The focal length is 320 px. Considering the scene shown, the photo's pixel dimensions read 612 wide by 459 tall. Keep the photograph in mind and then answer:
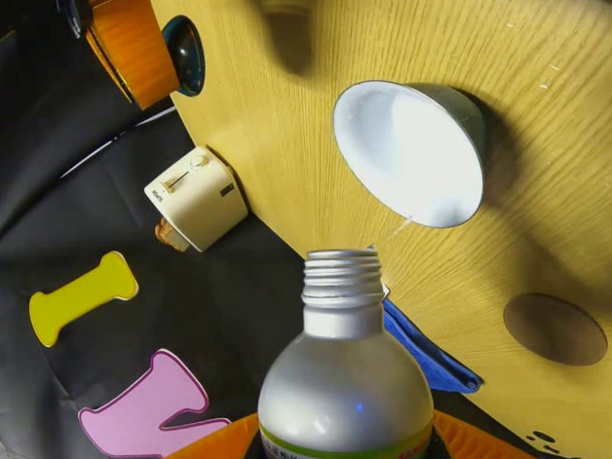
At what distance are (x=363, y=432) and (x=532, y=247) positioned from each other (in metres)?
0.178

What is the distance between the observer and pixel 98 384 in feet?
1.486

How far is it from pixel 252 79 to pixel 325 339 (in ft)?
1.056

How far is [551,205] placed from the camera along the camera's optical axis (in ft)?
0.449

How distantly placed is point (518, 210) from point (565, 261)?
5.0 centimetres

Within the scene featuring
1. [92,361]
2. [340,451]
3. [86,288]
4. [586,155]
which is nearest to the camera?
[340,451]

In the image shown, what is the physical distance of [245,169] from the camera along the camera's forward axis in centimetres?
55.5

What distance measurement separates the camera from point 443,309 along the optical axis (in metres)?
0.327

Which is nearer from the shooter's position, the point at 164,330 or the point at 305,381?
the point at 305,381

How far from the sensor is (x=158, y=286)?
0.615 metres

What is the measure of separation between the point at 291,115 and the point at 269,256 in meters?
0.421

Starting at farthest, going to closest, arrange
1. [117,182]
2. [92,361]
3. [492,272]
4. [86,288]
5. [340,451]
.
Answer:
[117,182]
[86,288]
[92,361]
[492,272]
[340,451]

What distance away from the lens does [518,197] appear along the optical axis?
156 mm

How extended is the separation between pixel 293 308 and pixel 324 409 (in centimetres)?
53.8

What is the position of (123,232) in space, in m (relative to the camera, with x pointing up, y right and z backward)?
(0.008, -0.476, -0.714)

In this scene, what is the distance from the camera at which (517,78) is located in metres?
0.106

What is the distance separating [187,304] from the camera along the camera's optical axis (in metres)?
0.589

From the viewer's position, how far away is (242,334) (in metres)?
0.551

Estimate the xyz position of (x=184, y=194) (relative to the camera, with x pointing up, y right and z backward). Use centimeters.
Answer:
(8.4, -24.0, -58.2)

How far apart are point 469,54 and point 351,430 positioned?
0.184 meters

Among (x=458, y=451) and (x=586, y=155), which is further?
(x=586, y=155)

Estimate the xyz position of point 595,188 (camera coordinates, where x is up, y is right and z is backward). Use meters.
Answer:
(0.031, 0.142, -0.105)
